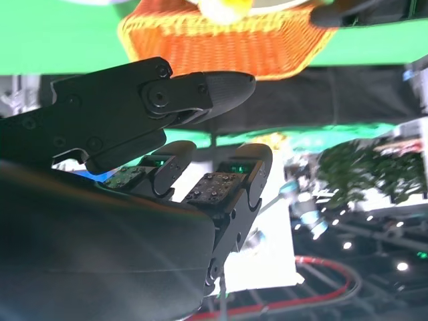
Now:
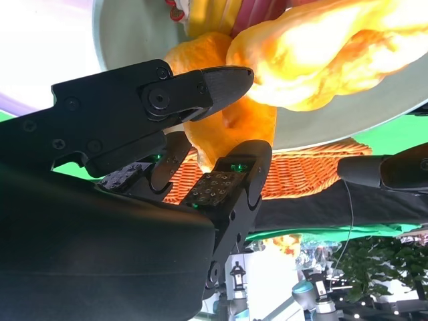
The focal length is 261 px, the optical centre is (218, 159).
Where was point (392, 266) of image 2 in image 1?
[371, 177]
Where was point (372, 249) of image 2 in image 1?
[354, 163]
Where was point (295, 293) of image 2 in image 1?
[282, 193]
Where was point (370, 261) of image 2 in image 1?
[352, 174]
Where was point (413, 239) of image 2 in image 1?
[392, 150]
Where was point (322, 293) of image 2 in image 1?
[304, 186]
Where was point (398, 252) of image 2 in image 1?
[378, 165]
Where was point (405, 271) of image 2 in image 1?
[382, 181]
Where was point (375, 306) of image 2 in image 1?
[352, 213]
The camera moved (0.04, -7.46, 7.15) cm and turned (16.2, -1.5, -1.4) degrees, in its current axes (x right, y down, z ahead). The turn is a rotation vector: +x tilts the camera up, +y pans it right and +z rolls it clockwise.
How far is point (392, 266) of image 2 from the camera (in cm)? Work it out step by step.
In image 1: (371, 177)
Lens distortion: small
Without the rotation = (371, 177) rotated by (-16.2, 1.5, 1.4) degrees = (389, 260)
Parallax in y = 260 - 266 = -6 px, too small to triangulate
Depth by eye ≈ 347.9 cm
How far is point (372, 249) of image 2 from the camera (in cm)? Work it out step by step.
In image 1: (354, 163)
Lens distortion: small
Without the rotation = (354, 163) rotated by (-16.2, 1.5, 1.4) degrees = (369, 244)
Parallax in y = 244 - 249 = -5 px, too small to triangulate
Depth by eye ≈ 347.4 cm
